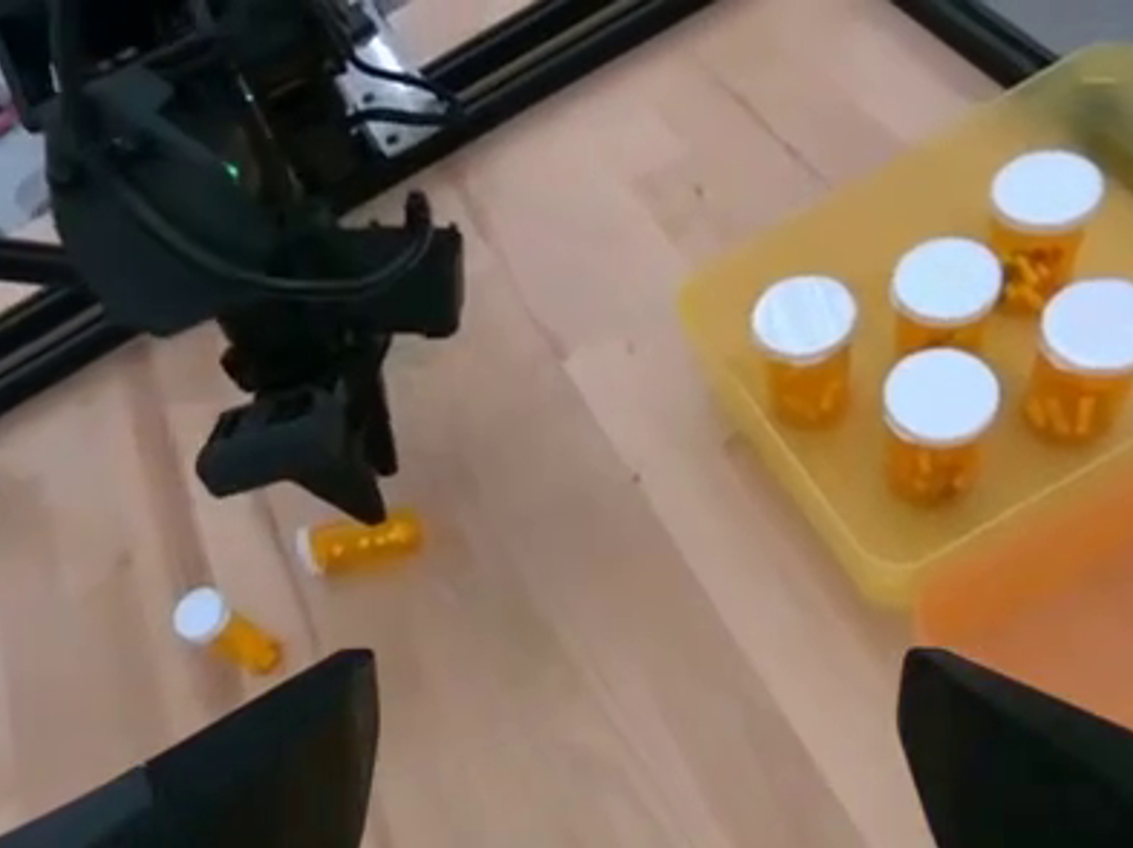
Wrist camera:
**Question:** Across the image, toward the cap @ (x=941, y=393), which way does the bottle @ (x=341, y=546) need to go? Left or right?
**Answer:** right

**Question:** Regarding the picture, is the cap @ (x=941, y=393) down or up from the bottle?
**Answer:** up

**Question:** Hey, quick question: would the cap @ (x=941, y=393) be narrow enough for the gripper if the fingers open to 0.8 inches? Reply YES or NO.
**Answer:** NO

